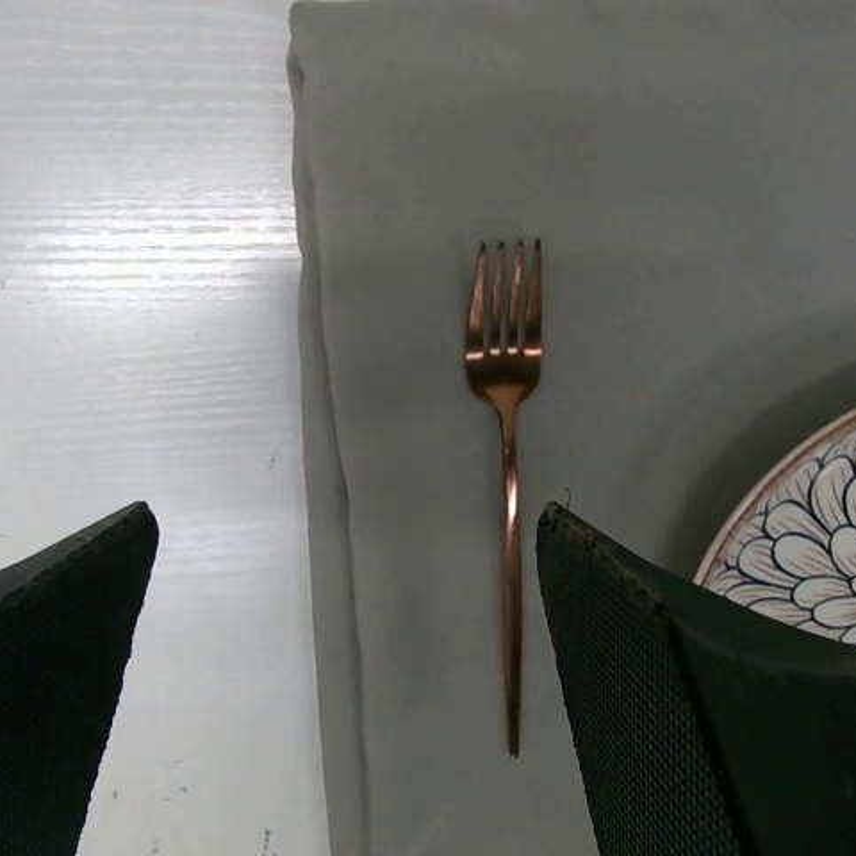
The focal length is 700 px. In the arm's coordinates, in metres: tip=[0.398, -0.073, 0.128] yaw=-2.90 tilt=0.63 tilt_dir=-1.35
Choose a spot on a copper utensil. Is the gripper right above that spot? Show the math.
Copper utensil: at (505, 321)
Spot straight below the gripper: (348, 408)
Error right in the picture ≈ 0.055 m
Error up in the picture ≈ 0.031 m
Picture right, in the arm's axes = (cos(yaw), sin(yaw)) = (cos(-2.90), sin(-2.90)) = (-0.971, -0.239)
Picture up, in the arm's axes = (-sin(yaw), cos(yaw)) = (0.239, -0.971)
Move = error right × picture right + error up × picture up = 0.055 × (-0.971, -0.239) + 0.031 × (0.239, -0.971) = (-0.046, -0.043) m
New position = tip + move = (0.398, -0.073) + (-0.046, -0.043) = (0.352, -0.116) m
Distance to move = √((-0.046)² + (-0.043)²) = 0.063 m
Lined up (within 0.02 m)? 0.063 ≥ 0.02, so no
